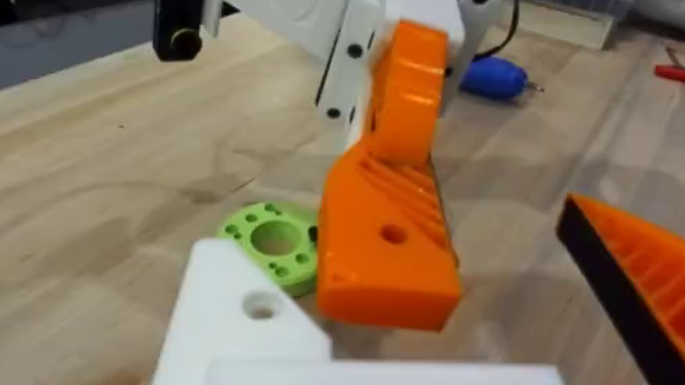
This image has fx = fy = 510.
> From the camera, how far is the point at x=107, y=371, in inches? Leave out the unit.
12.0
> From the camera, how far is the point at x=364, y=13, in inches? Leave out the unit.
9.7
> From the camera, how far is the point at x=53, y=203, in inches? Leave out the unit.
16.4
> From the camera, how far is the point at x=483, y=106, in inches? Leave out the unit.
24.0
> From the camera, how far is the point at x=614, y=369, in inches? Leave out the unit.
13.3
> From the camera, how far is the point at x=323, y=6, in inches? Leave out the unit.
10.7
